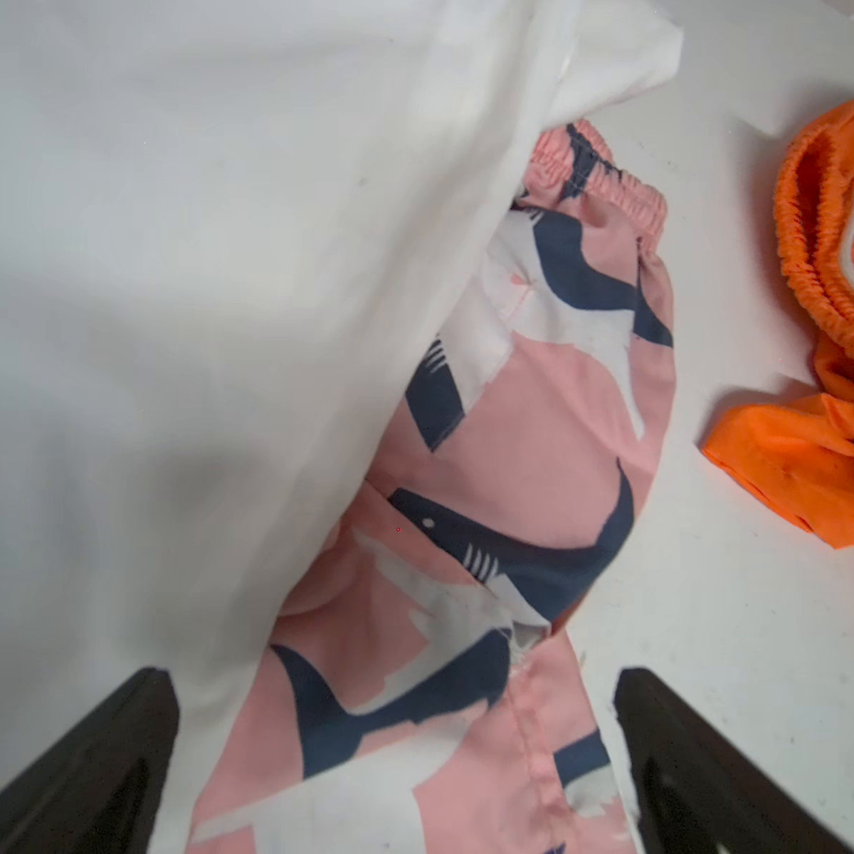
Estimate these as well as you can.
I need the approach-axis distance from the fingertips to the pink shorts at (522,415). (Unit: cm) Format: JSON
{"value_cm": 7.8}
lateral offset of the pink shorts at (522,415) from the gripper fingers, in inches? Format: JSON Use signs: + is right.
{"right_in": 1.6}
